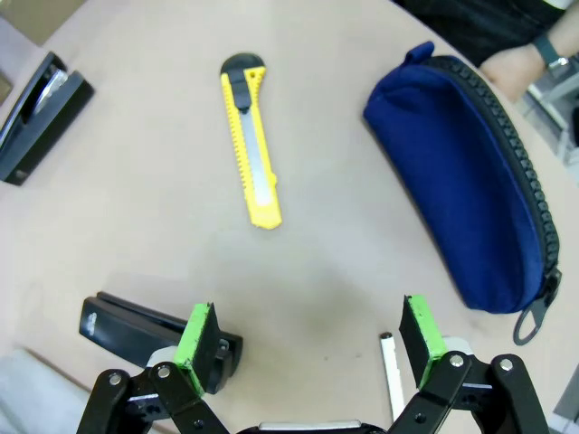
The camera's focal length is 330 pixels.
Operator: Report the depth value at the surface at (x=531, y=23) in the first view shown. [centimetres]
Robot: Approx. 28.1 cm
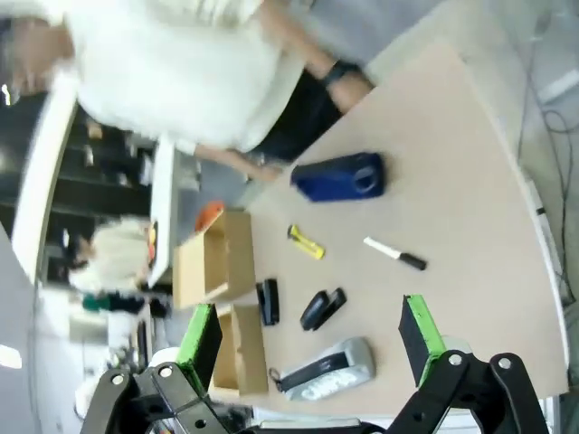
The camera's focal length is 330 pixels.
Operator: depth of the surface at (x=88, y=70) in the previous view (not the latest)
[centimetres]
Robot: Approx. 24.4 cm
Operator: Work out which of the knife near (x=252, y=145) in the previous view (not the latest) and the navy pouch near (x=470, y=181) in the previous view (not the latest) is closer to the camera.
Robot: The navy pouch
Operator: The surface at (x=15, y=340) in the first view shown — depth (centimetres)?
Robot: Approx. 21.2 cm
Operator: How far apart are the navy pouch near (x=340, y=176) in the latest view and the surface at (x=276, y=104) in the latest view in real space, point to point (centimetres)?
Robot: Approx. 33.8 cm
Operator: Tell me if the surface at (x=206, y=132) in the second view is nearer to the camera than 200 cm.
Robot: Yes
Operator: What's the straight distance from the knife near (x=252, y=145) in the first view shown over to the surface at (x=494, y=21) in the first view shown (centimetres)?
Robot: Approx. 35.4 cm
